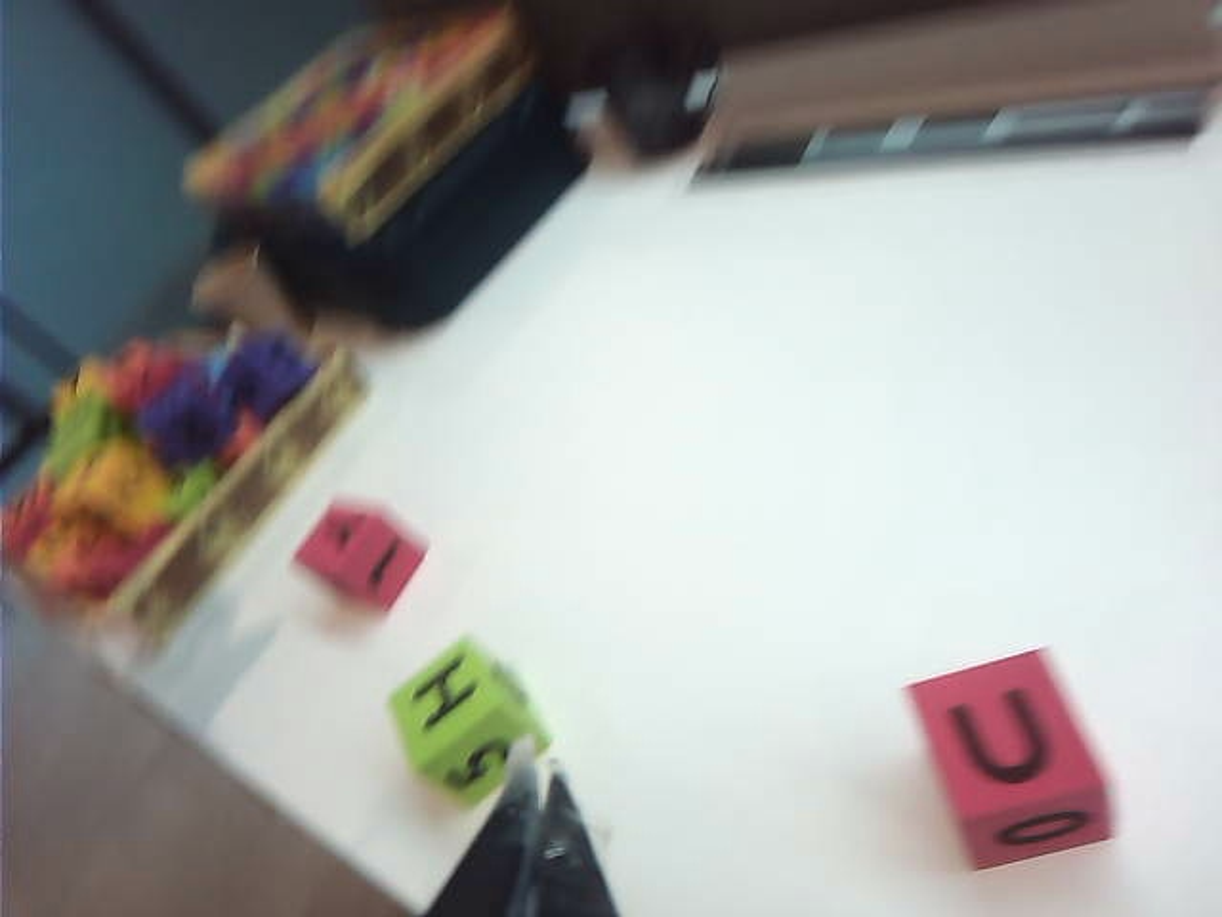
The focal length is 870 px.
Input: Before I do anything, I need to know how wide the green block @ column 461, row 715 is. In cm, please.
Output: 6.5 cm wide.
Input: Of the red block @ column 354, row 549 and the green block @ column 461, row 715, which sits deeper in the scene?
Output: the red block
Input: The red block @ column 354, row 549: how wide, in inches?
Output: That'd be about 2.6 in.
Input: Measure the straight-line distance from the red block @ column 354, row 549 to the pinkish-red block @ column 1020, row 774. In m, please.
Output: ~0.385 m
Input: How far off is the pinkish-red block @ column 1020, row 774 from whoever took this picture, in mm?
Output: Its depth is about 282 mm.
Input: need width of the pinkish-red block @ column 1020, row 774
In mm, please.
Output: It's about 46 mm across.
